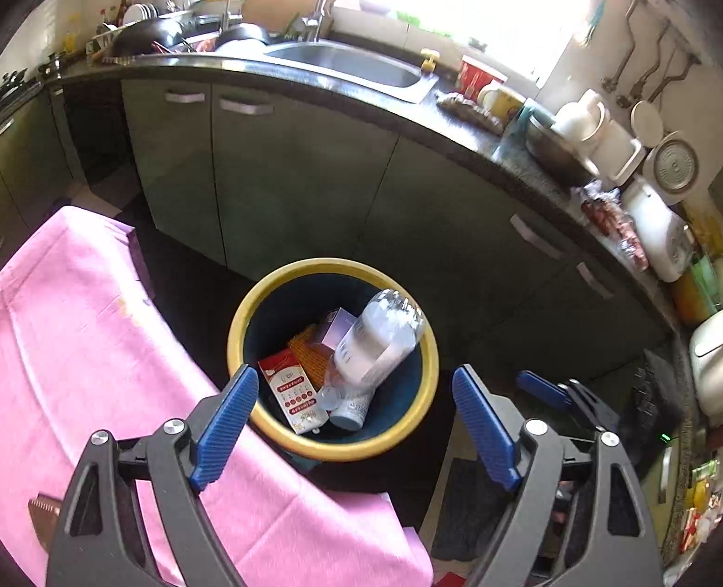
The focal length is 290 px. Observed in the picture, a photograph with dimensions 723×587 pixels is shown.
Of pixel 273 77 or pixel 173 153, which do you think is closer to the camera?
pixel 273 77

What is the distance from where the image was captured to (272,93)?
1.331 feet

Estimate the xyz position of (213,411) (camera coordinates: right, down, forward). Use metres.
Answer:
(-0.047, 0.038, 0.078)

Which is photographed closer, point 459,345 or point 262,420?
point 262,420

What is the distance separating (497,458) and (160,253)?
1.23 m

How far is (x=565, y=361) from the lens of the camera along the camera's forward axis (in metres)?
0.68

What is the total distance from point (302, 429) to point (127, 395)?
227mm

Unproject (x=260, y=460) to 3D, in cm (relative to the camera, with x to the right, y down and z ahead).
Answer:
(-7.4, 12.5, 17.8)

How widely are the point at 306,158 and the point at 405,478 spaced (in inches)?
37.96

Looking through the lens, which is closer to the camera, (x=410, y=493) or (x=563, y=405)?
(x=563, y=405)

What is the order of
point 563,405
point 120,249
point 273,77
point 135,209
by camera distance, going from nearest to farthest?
point 563,405 < point 120,249 < point 273,77 < point 135,209

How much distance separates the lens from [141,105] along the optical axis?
1.544 ft

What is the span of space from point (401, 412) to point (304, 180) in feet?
1.53

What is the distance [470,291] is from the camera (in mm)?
630

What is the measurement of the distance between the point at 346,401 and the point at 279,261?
1.829 feet

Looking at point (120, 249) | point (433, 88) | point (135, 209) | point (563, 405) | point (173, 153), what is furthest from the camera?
point (135, 209)

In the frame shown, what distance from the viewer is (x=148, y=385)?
17.7cm

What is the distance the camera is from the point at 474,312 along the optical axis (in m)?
0.68

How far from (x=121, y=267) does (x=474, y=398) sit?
32.8 centimetres

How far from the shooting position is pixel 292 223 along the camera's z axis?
662 millimetres

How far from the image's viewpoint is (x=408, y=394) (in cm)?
32.0

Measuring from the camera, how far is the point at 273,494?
16.6 cm

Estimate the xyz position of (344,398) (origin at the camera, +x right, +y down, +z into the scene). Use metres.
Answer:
(-0.021, 0.130, 0.339)
